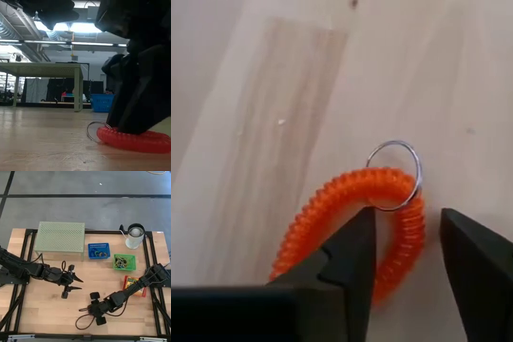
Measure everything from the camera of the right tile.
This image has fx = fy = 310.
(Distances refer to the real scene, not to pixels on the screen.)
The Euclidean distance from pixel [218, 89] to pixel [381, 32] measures 61 millimetres.
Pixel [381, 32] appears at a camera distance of 112 millimetres.
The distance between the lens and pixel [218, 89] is 112 millimetres.
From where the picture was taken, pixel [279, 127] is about 107 millimetres away.
